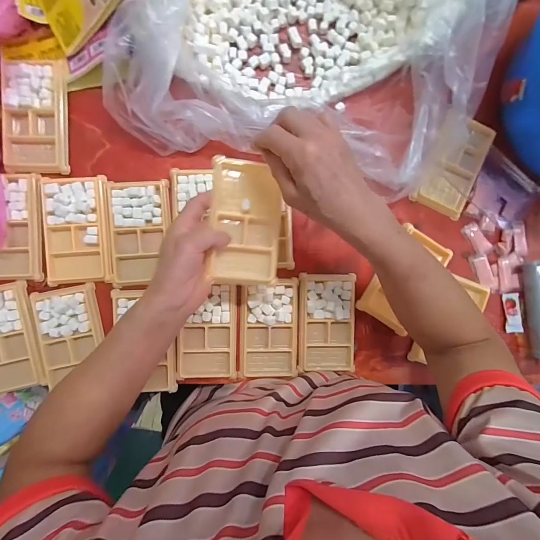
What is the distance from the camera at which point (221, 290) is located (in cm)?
41.4

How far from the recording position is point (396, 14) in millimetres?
415

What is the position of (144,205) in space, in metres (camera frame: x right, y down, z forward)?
(-0.164, -0.085, 0.401)

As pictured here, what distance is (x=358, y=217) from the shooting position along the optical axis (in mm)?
285

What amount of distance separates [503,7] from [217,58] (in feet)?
1.098

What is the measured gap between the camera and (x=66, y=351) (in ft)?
1.294

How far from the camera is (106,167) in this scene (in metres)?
0.408

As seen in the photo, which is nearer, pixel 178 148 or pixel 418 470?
pixel 418 470

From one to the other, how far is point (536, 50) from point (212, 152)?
40.3 cm

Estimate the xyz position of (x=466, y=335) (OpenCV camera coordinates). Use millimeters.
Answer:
(201, 68, 317)

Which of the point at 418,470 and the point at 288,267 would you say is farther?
the point at 288,267

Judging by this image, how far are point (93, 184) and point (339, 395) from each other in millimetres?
388

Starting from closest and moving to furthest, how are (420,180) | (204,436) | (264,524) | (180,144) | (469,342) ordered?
(264,524) < (204,436) < (469,342) < (180,144) < (420,180)

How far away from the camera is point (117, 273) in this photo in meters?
0.399

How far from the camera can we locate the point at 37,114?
15.24 inches

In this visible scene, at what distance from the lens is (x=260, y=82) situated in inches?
16.62

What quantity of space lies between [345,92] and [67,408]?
497 mm

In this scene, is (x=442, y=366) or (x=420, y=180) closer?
(x=442, y=366)

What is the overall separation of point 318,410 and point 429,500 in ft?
0.321

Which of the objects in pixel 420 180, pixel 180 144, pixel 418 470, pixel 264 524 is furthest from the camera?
pixel 420 180

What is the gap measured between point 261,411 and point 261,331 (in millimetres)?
145

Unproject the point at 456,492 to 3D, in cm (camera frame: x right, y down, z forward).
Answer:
(12.4, 14.9, 20.6)

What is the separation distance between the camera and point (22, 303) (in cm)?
39.0
